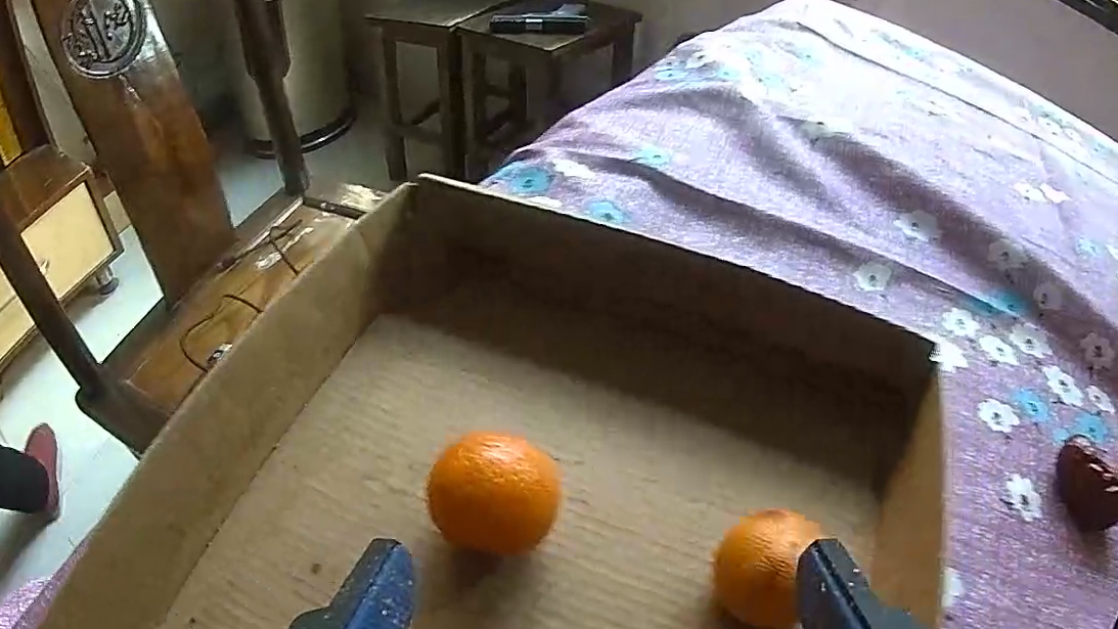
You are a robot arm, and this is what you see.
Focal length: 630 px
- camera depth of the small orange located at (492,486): 0.153m
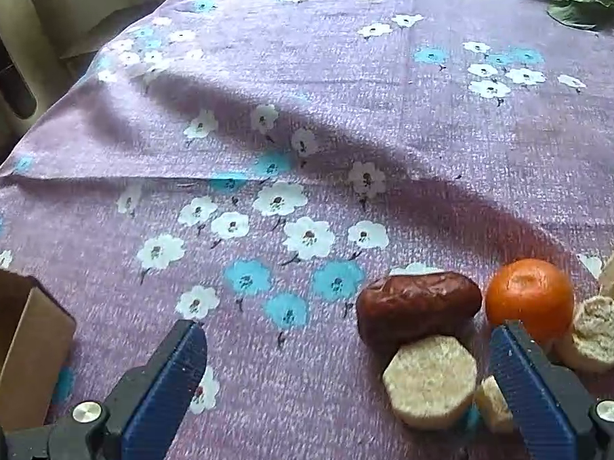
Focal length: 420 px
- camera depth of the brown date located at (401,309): 0.143m
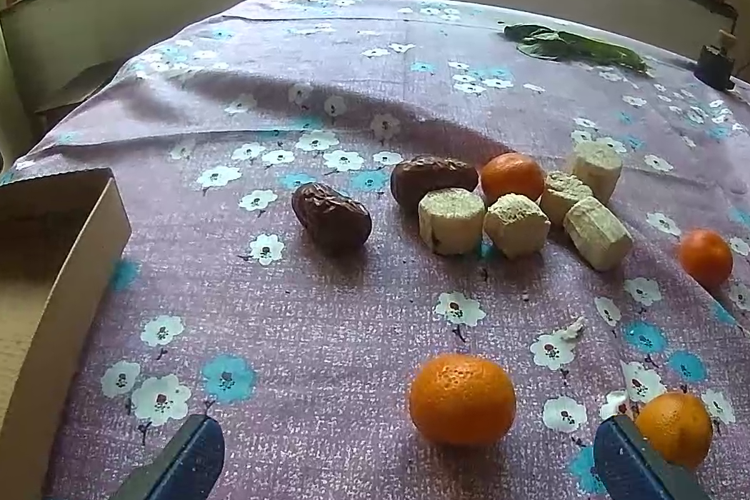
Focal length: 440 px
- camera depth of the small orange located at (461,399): 0.131m
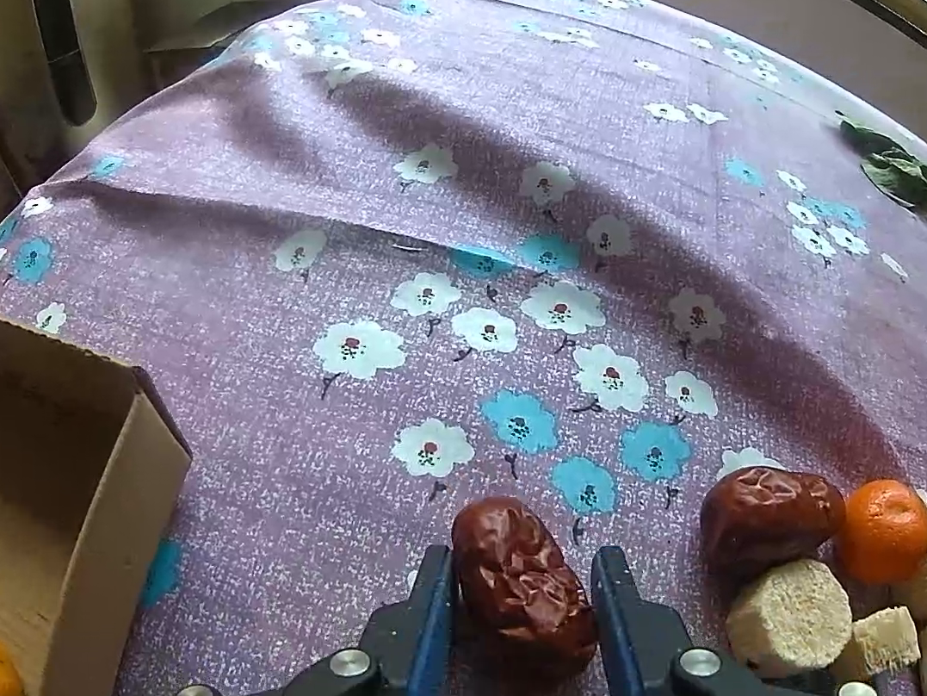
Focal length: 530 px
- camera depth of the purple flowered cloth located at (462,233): 0.190m
